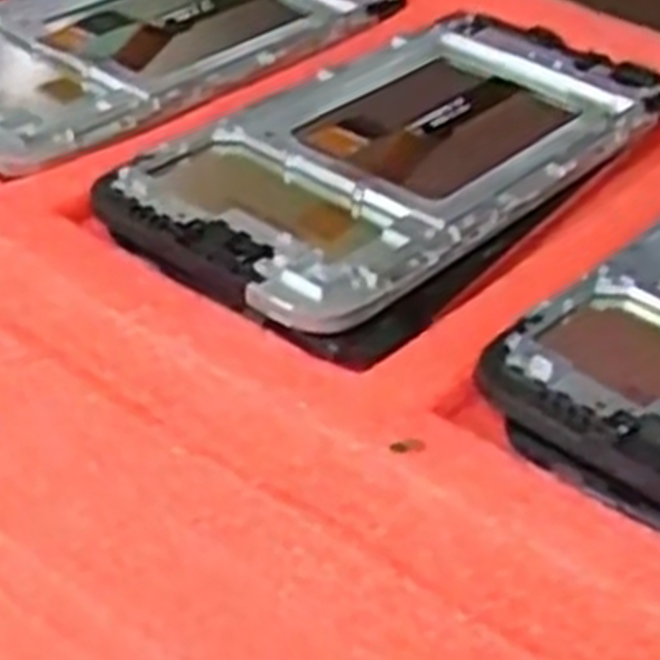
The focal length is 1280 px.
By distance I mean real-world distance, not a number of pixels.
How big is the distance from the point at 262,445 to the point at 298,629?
46 mm

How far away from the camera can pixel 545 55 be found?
0.363m

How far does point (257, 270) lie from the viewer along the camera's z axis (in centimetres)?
26.1

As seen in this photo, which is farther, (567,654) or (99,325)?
(99,325)

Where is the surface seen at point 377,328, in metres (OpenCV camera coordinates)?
(0.010, 0.000, 0.262)

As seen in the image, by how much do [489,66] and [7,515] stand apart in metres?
0.179

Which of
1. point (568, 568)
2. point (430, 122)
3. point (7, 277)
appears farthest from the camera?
point (430, 122)

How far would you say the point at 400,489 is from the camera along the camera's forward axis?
0.220 m

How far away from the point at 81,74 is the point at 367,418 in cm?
15.1

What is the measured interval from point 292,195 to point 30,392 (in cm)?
7.7

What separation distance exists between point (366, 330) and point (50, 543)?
4.54 inches

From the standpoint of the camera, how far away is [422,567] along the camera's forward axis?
0.226 metres

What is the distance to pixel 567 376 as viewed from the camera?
0.786 feet

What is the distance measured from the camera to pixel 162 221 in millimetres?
276

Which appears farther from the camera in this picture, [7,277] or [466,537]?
[7,277]

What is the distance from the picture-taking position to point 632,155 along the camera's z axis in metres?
0.329

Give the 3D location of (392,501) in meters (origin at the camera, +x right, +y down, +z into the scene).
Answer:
(0.011, 0.030, 0.223)

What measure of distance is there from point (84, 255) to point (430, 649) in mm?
104

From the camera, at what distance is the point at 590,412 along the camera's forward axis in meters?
0.233

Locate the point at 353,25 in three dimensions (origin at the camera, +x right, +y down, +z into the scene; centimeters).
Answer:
(0.7, -8.9, 37.6)

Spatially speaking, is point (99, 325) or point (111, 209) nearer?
point (99, 325)

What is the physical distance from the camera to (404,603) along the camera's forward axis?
23.5 cm

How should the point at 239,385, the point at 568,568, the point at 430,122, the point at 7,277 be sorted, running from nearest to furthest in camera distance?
the point at 568,568 → the point at 239,385 → the point at 7,277 → the point at 430,122
